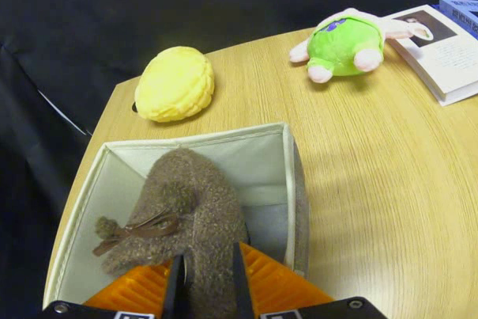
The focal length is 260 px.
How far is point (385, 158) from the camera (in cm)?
28.2
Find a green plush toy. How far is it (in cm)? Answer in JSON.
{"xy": [348, 47], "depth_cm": 31.4}
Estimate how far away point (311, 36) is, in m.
0.381
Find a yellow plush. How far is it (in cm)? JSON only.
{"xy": [174, 84], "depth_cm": 41.8}
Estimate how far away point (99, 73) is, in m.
0.744
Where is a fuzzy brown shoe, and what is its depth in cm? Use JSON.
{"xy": [186, 217], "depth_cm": 14.7}
